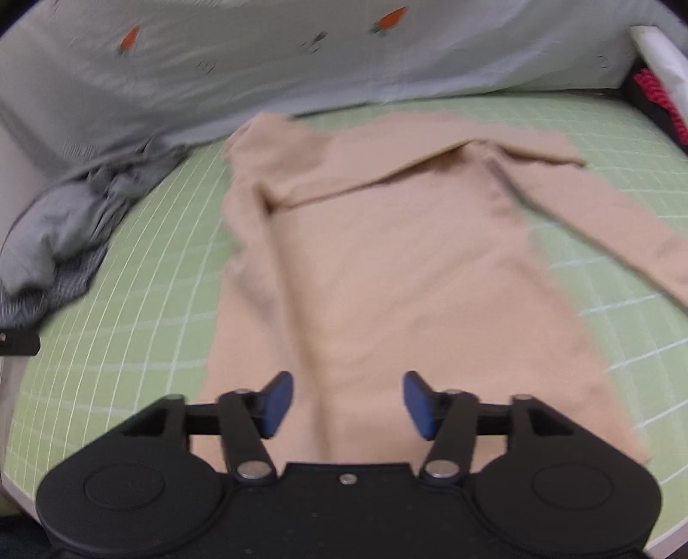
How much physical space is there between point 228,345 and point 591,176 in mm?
428

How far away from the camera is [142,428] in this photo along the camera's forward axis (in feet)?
0.225

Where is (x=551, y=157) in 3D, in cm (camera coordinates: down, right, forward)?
(-17.2, 24.4, 30.6)

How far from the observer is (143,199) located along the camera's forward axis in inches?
18.57

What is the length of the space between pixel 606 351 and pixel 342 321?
198 mm

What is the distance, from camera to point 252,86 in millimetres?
472

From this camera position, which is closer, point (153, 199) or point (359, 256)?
point (359, 256)

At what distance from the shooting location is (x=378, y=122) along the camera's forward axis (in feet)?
1.406

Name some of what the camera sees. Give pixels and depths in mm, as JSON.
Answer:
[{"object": "green checked sheet", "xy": [138, 301], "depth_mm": 303}]

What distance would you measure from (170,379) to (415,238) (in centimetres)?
24.3

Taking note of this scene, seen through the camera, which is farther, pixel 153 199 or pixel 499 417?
pixel 153 199

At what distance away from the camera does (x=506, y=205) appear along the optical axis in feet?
0.884

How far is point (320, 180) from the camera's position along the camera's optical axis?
0.346 meters

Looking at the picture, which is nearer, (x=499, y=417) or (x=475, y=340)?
(x=499, y=417)

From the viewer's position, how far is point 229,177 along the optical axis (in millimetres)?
420

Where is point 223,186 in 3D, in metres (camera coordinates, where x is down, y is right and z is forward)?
(-0.157, -0.179, 0.405)

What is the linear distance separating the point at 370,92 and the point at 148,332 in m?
0.505

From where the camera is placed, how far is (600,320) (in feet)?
0.614
